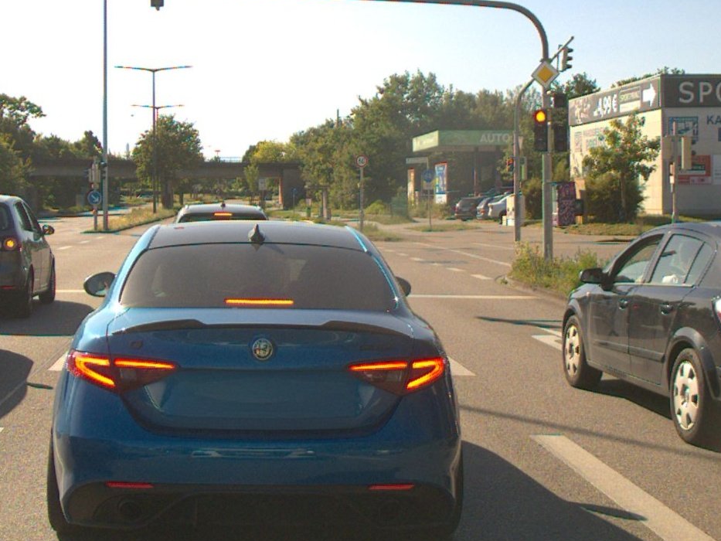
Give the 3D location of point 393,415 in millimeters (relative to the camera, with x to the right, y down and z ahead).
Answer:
(129, 556, 5108)

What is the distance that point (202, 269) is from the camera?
18.3ft

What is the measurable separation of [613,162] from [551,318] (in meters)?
37.5

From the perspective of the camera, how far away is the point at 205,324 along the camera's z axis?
499 centimetres

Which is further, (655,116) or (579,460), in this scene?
(655,116)

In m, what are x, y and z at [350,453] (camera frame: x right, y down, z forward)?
(-0.04, 0.69, 4.98)

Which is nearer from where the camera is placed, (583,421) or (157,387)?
(157,387)

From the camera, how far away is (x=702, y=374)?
28.2 feet

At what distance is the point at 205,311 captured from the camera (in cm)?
512

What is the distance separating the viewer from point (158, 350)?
16.4ft

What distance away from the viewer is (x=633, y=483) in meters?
7.28

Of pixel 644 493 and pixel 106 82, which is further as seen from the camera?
pixel 106 82

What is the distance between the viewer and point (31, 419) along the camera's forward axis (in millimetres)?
8708

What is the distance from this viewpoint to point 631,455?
817 cm

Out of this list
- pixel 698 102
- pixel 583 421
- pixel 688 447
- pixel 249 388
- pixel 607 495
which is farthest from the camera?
pixel 698 102

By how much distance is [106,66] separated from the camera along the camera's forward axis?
60.5 metres

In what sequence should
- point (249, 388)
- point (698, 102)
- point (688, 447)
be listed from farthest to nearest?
1. point (698, 102)
2. point (688, 447)
3. point (249, 388)

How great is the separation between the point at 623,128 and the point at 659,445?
47.8m

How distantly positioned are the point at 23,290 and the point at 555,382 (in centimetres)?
768

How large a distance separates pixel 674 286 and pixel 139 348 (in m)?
5.24

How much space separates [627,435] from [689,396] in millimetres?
498

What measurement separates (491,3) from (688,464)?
1851 centimetres

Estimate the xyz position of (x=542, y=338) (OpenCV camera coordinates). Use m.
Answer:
(2.15, 0.77, 15.15)
